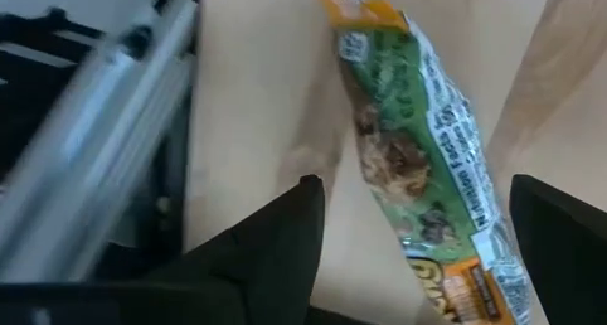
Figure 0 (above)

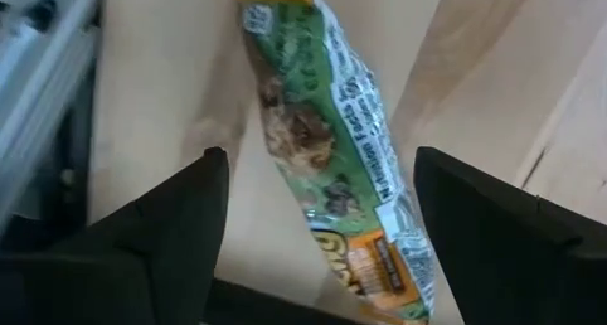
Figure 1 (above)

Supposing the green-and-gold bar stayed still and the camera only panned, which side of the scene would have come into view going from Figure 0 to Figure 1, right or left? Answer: right
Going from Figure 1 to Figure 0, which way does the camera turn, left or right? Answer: left
